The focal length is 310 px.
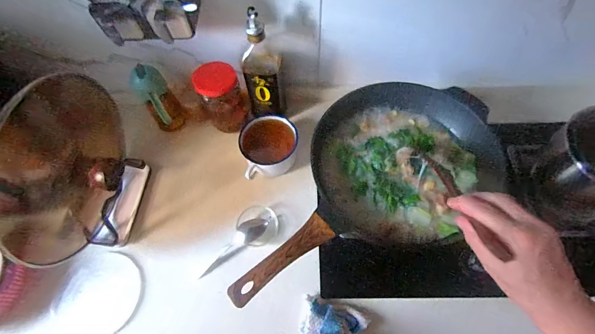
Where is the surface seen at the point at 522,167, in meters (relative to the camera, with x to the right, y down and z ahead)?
(0.524, 0.001, 0.716)

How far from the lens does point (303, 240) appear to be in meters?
0.482

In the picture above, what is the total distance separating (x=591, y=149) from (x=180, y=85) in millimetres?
919

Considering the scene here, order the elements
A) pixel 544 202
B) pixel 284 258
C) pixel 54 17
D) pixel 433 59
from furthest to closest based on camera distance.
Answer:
pixel 433 59 → pixel 544 202 → pixel 54 17 → pixel 284 258

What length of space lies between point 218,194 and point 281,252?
33.8 cm

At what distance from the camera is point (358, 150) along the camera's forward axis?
25.09 inches

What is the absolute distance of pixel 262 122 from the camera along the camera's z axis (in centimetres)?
70.2

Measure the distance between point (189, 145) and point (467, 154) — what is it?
644 millimetres

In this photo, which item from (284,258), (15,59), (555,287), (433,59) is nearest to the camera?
(555,287)

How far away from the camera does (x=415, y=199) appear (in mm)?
585

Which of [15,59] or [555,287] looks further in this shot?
[15,59]

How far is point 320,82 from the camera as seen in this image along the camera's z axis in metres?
0.771

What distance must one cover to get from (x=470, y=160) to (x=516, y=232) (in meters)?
0.367

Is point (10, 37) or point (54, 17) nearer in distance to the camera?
point (10, 37)

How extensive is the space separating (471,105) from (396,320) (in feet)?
1.488

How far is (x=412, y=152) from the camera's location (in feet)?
1.991

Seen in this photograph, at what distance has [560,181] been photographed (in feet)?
2.146

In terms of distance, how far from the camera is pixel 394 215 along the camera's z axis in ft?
1.905

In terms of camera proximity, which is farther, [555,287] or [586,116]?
[586,116]

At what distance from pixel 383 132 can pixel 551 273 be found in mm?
422

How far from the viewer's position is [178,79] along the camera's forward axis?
2.525 feet

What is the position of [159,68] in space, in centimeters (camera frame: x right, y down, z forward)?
(-32.4, -23.1, 72.0)

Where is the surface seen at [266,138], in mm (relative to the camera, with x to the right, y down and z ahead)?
(-73, -67, 716)
